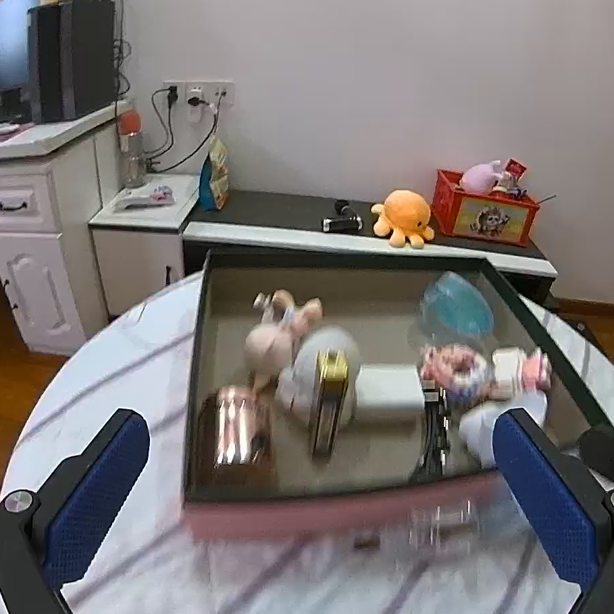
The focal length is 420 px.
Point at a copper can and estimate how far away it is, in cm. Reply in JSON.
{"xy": [236, 436], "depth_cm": 22.3}
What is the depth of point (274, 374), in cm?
29.7
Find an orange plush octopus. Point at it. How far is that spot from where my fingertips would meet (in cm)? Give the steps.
Where the fingertips would meet: at (316, 400), depth ≈ 13.1 cm
Orange plush octopus: at (403, 217), depth ≈ 118.7 cm
Ahead = object depth − fingertip depth = 118.7 − 13.1 = 105.6 cm
Right of the fingertips ≈ 25.2 cm
Down from the fingertips ≈ -25.1 cm
Distance = √(ahead² + right² + down²) = √(105.6² + 25.2² + (-25.1)²) = 111.4 cm
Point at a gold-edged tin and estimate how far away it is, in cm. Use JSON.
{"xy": [329, 408], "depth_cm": 23.2}
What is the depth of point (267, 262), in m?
0.373
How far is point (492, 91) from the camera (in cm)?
123.6
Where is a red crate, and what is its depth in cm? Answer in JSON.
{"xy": [486, 213], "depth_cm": 125.7}
